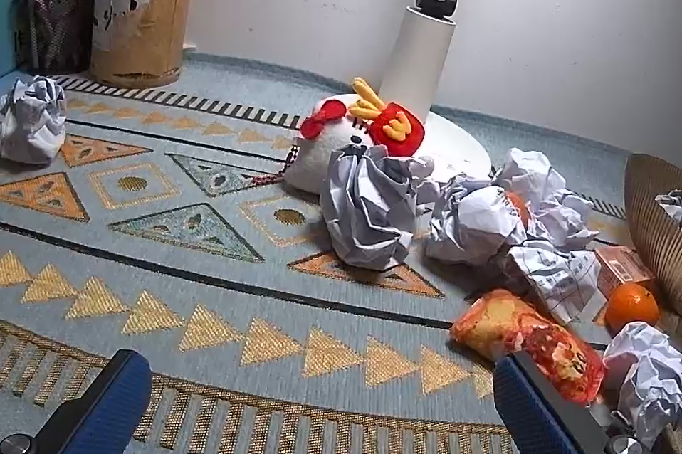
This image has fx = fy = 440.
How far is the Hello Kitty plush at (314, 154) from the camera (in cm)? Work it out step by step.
Physical span ≈ 5.9 cm
Edge pixels: (287, 184), (350, 116)
Span in pixels = √((350 − 287)² + (184 − 116)²) = 93 px
Depth = focal length × physical span / span in pixels = 440 × 5.9 / 93 = 27.9 cm
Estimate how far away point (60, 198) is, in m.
0.23
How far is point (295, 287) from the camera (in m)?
0.22
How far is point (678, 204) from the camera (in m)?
0.32
